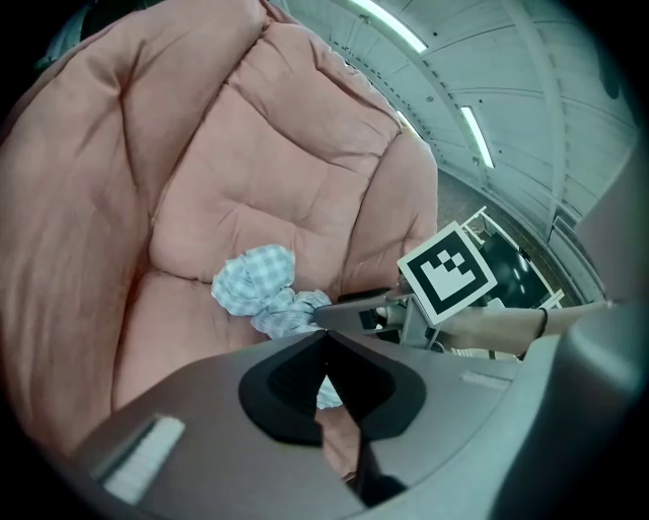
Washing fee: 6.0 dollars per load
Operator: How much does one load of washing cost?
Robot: One load of washing costs 6.0 dollars.
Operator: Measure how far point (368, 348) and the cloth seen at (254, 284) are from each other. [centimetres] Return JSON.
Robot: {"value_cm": 17.2}
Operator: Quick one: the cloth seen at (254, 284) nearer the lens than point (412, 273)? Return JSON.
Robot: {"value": false}
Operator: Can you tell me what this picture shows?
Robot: A gripper is near a crumpled checkered cloth lying on a large pink cushioned chair, with a person's arm and a black-and-white square marker to the right.
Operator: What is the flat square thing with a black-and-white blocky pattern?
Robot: A printed fiducial marker
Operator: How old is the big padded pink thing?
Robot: The photo can't tell me how old it is.
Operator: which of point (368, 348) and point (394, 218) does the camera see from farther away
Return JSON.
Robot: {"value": "point (394, 218)"}
